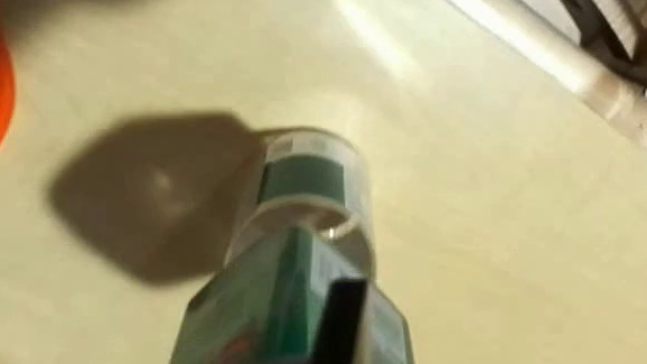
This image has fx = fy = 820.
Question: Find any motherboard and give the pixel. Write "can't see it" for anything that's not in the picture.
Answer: can't see it

